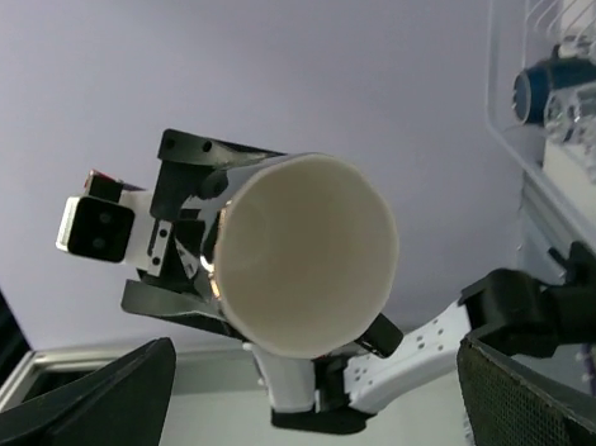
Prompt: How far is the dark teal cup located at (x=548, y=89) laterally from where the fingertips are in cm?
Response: Right: 20.4 cm

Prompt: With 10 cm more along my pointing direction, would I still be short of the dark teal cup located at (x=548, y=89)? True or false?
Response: True

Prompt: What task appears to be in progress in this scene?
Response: A robotic arm appears to be handling a cup, possibly presenting it to the gripper nearest the camera.

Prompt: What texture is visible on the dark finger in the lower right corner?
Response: The dark finger has a finely ridged, textured surface.

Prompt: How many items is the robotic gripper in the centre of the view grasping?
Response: The gripper is grasping one item.

